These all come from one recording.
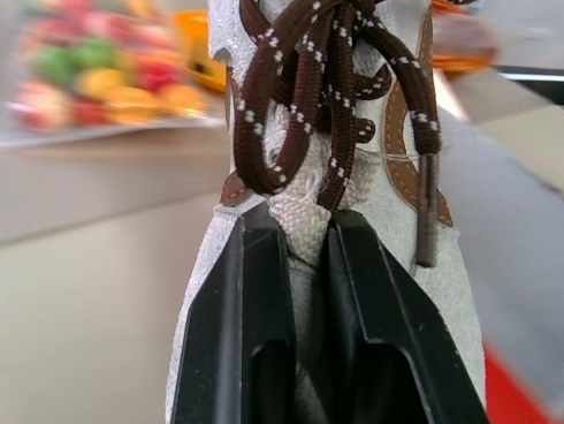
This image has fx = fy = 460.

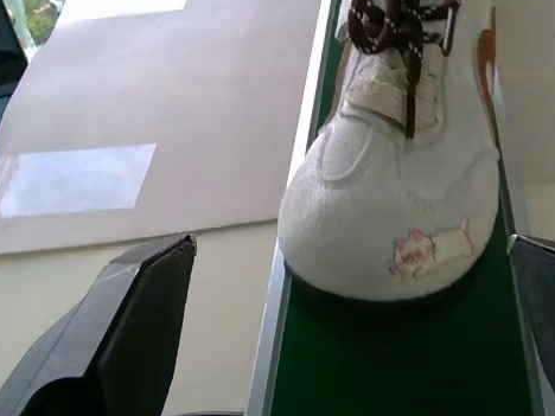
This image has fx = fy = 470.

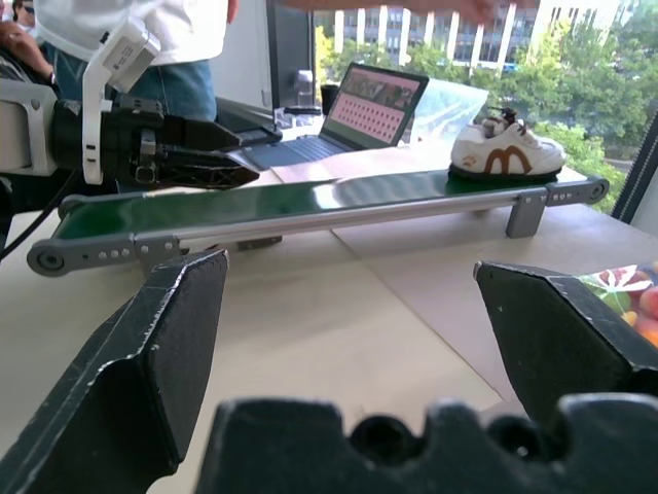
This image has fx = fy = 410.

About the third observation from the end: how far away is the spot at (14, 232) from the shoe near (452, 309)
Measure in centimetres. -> 23.2 cm
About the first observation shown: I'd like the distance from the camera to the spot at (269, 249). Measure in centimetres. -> 7.3 cm
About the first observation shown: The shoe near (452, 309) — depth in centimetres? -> 11.7 cm
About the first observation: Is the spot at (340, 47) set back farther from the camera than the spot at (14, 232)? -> nope
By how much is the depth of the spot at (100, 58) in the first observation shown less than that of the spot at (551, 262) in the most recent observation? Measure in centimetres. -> 14.8 cm
